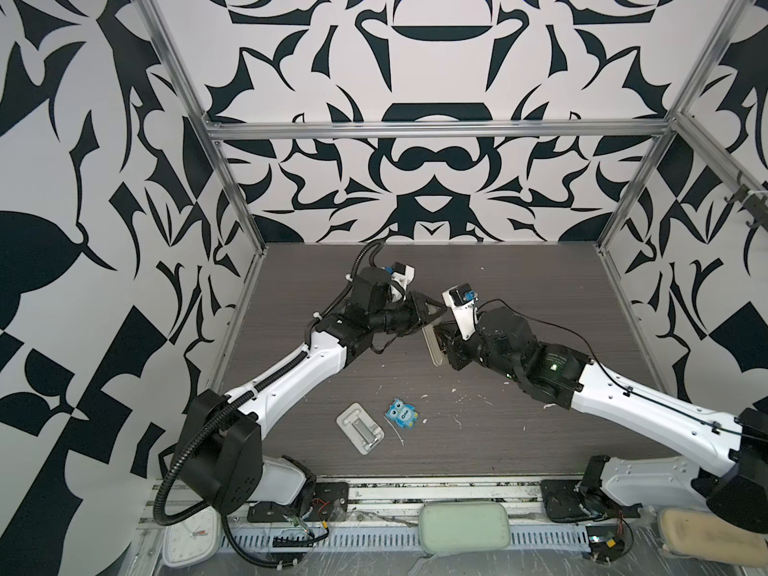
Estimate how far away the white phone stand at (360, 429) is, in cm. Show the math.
Real size ≈ 11.5 cm
Endpoints: (343, 411), (378, 447)
Apparent size = √((378 - 343)² + (447 - 411)²) = 50 px
Focal length ≈ 360 px
Depth = focal length × real size / apparent size = 360 × 11.5 / 50 = 82.8 cm
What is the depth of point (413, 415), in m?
0.85
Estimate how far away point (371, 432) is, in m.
0.83
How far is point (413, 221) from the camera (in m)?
1.21
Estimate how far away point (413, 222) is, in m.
1.21
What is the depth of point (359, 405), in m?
0.88
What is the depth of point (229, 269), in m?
1.10
